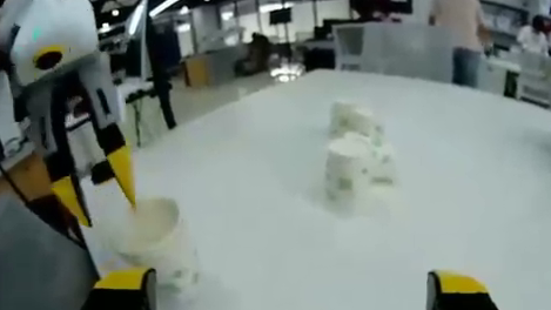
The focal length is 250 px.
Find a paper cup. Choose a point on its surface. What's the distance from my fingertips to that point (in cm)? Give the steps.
Where the fingertips would meet: pixel (308, 265), depth ≈ 12.8 cm
Paper cup: pixel (350, 159), depth ≈ 27.4 cm
Ahead = object depth − fingertip depth = 27.4 − 12.8 = 14.6 cm
Right of the fingertips ≈ 5.9 cm
Down from the fingertips ≈ -6.1 cm
Distance = √(ahead² + right² + down²) = √(14.6² + 5.9² + (-6.1)²) = 16.9 cm
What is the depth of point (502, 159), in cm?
36.3
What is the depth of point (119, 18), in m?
4.256
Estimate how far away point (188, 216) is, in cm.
33.4
